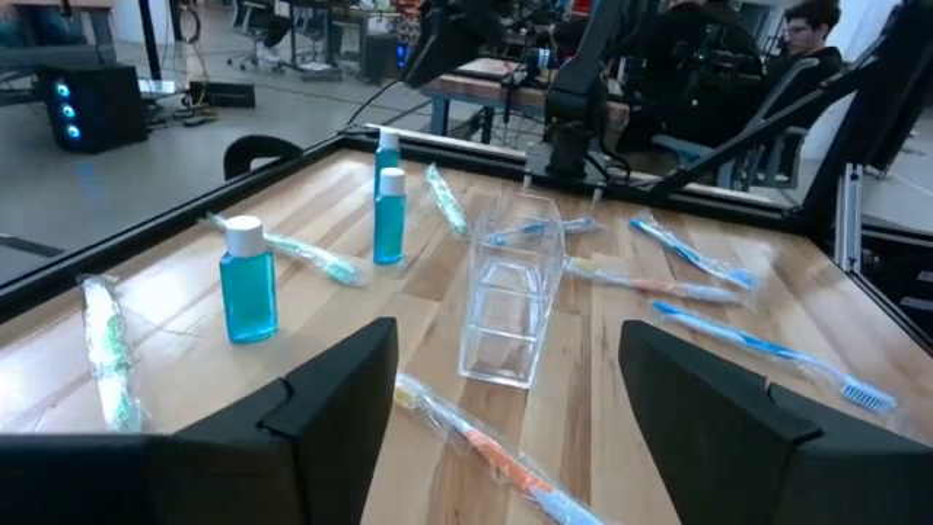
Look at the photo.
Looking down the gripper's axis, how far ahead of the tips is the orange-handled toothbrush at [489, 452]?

124 millimetres

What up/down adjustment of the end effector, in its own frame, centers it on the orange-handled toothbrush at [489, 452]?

down 140 millimetres

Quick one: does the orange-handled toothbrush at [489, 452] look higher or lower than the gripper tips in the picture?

lower

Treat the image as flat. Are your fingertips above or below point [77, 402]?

above

